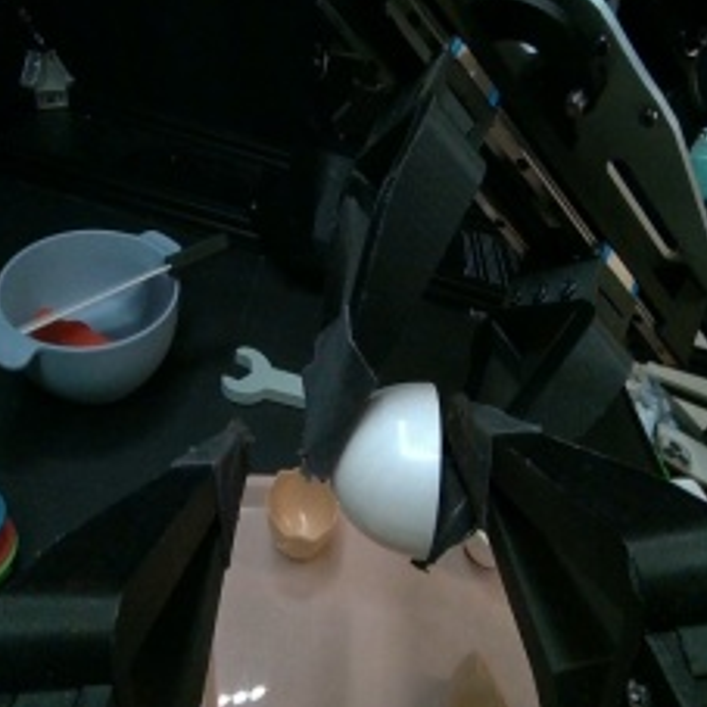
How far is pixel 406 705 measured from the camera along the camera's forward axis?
24.3 cm

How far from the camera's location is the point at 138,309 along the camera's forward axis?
34.6 cm

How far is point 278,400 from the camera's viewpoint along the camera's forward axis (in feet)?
1.154

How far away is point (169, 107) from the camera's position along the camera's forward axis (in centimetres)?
58.5

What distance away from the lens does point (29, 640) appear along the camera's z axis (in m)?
0.067

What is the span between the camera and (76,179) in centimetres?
46.1

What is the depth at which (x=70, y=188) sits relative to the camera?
45.7 cm

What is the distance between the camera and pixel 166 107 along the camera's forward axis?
1.919 feet

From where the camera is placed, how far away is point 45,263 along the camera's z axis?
1.052ft
